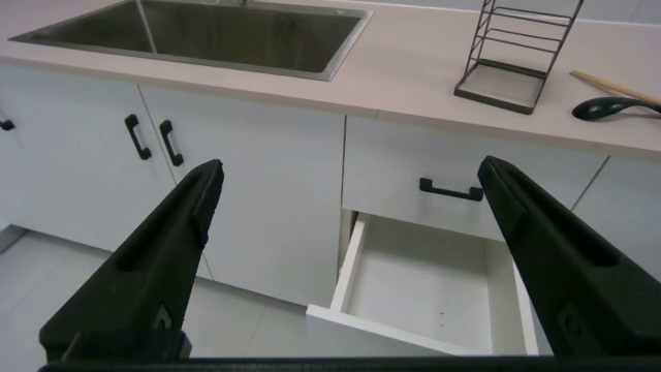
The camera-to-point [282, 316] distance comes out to 101.9 centimeters.
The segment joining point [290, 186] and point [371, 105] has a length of 23.8 centimeters.
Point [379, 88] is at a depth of 54.0 centimeters.
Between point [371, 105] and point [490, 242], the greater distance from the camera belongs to point [490, 242].
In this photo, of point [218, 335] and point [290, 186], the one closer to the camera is point [290, 186].
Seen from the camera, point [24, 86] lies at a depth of 68.2 centimeters.
